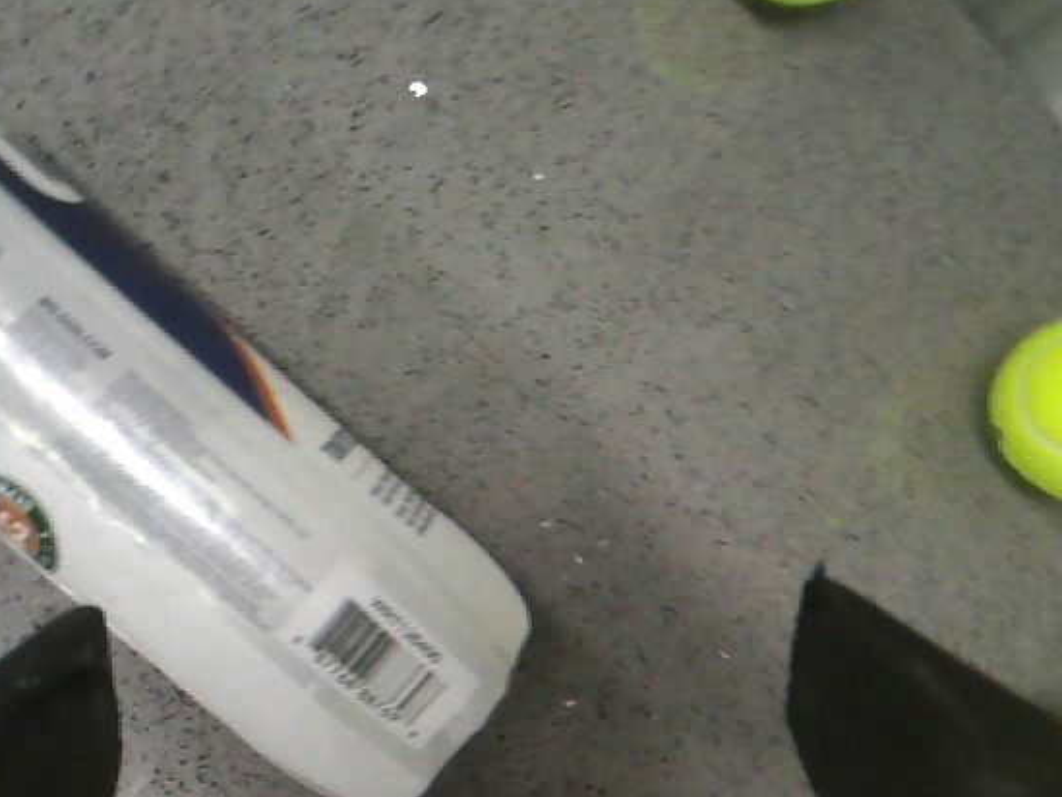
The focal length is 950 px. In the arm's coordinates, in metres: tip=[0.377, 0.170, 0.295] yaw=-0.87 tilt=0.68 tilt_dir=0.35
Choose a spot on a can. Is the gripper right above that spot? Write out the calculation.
Can: at (91, 411)
Where the gripper would land: (336, 670)
Gap right in the picture ≈ -0.055 m
Gap up in the picture ≈ 0.056 m
Picture right, in the arm's axes = (cos(yaw), sin(yaw)) = (cos(-0.87), sin(-0.87)) = (0.645, -0.764)
Picture up, in the arm's axes = (-sin(yaw), cos(yaw)) = (0.764, 0.645)
Move = gap right * picture right + gap up * picture up = -0.055 * (0.645, -0.764) + 0.056 * (0.764, 0.645) = (0.007, 0.078) m
Target = tip + move = (0.377, 0.170) + (0.007, 0.078) = (0.384, 0.248) m
Distance to move = sqrt(0.007^2 + 0.078^2) = 0.078 m
Lined up (within 0.02 m)? 0.078 >= 0.02, so no
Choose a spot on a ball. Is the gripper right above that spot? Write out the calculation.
Ball: at (1026, 397)
Where the gripper would land: (336, 670)
Gap right in the picture ≈ 0.240 m
Gap up in the picture ≈ 0.086 m
Picture right, in the arm's axes = (cos(yaw), sin(yaw)) = (cos(-0.87), sin(-0.87)) = (0.645, -0.764)
Picture up, in the arm's axes = (-sin(yaw), cos(yaw)) = (0.764, 0.645)
Move = gap right * picture right + gap up * picture up = 0.240 * (0.645, -0.764) + 0.086 * (0.764, 0.645) = (0.221, -0.128) m
Target = tip + move = (0.377, 0.170) + (0.221, -0.128) = (0.598, 0.042) m
Distance to move = sqrt(0.221^2 + (-0.128)^2) = 0.255 m
Lined up (within 0.02 m)? 0.255 >= 0.02, so no
